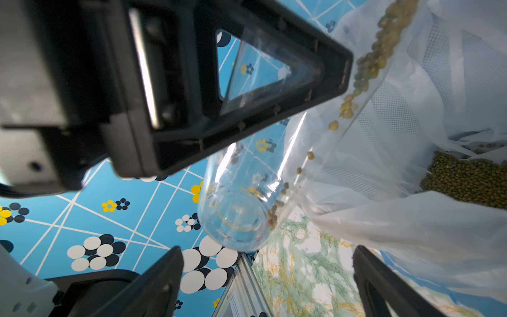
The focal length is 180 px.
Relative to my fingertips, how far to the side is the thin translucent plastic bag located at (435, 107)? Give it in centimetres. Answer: right by 24.1 cm
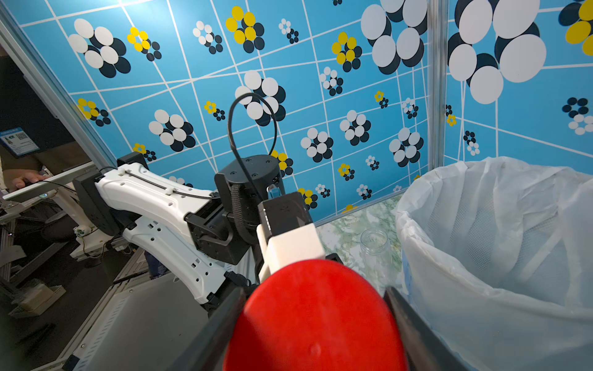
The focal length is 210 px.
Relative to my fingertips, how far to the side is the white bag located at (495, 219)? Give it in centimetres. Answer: right by 30.6 cm
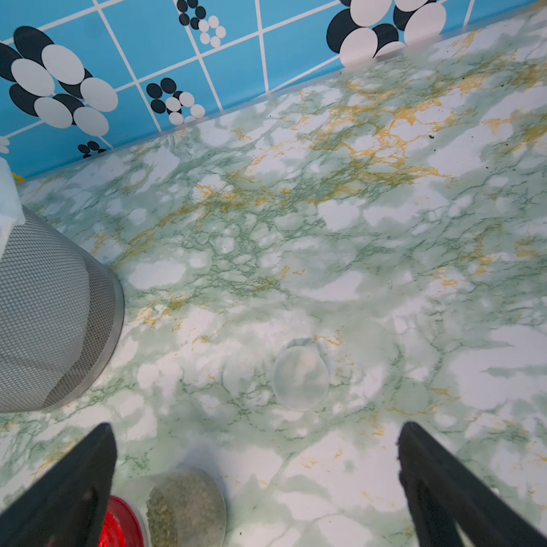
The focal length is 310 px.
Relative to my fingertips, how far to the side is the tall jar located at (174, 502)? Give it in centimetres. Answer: left by 5.4 cm
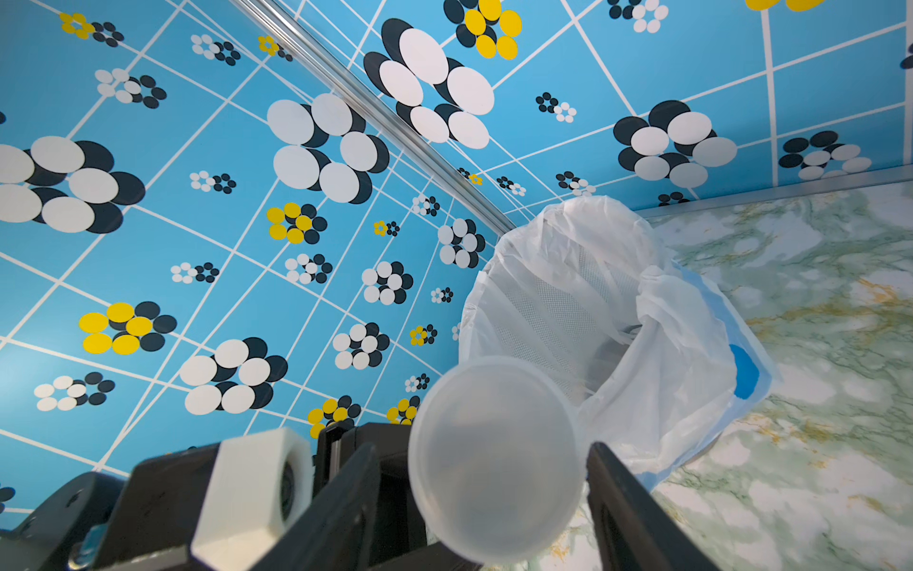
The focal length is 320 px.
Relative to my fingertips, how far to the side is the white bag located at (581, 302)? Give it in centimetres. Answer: right by 15.0 cm
